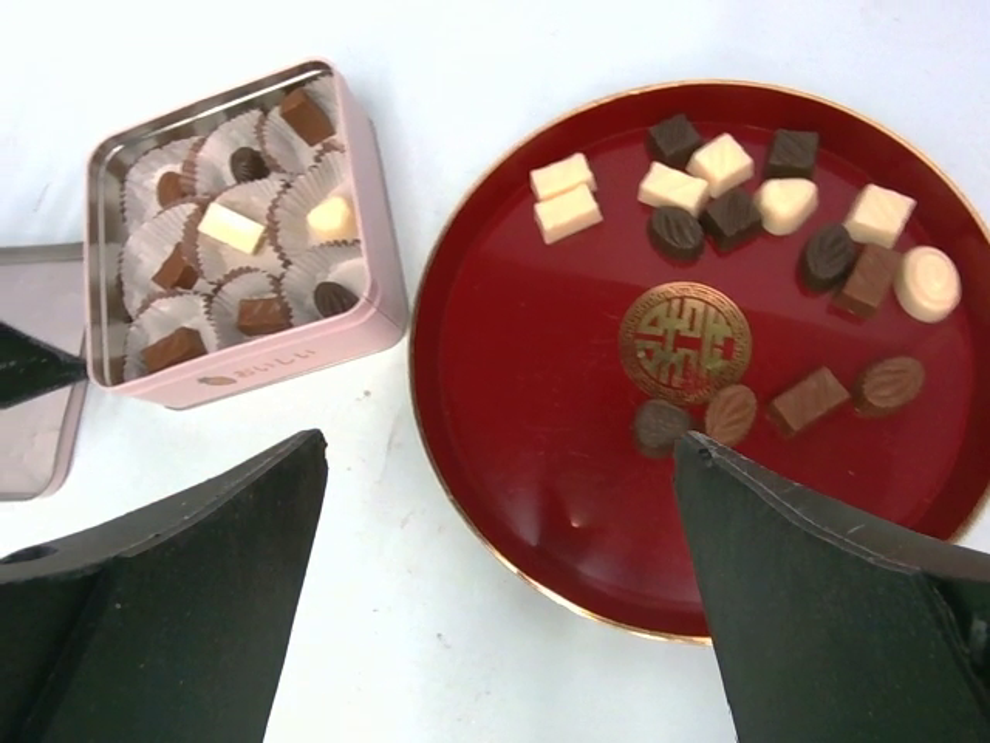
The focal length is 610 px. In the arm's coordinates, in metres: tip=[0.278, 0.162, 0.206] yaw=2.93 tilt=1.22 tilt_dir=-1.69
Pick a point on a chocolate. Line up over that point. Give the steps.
Chocolate: at (672, 140)
Going straight down, the gripper lands at: (581, 513)
Offset right in the image: about 0.063 m
Offset up in the image: about 0.205 m
Image right, in the arm's axes = (cos(yaw), sin(yaw)) = (cos(2.93), sin(2.93)) = (-0.978, 0.210)
Image up, in the arm's axes = (-sin(yaw), cos(yaw)) = (-0.210, -0.978)
Move = offset right * image right + offset up * image up = 0.063 * (-0.978, 0.210) + 0.205 * (-0.210, -0.978) = (-0.105, -0.187) m
Goal = tip + move = (0.278, 0.162) + (-0.105, -0.187) = (0.173, -0.025) m
Length of the move = sqrt((-0.105)^2 + (-0.187)^2) = 0.214 m
Lined up before moving (within 0.02 m)? 0.214 >= 0.02, so no
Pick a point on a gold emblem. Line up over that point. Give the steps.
Gold emblem: at (686, 341)
Going straight down, the gripper lands at: (581, 513)
Offset right in the image: about 0.061 m
Offset up in the image: about 0.090 m
Image right, in the arm's axes = (cos(yaw), sin(yaw)) = (cos(2.93), sin(2.93)) = (-0.978, 0.210)
Image up, in the arm's axes = (-sin(yaw), cos(yaw)) = (-0.210, -0.978)
Move = offset right * image right + offset up * image up = 0.061 * (-0.978, 0.210) + 0.090 * (-0.210, -0.978) = (-0.079, -0.075) m
Goal = tip + move = (0.278, 0.162) + (-0.079, -0.075) = (0.199, 0.087) m
Length of the move = sqrt((-0.079)^2 + (-0.075)^2) = 0.109 m
Lined up before moving (within 0.02 m)? 0.109 >= 0.02, so no
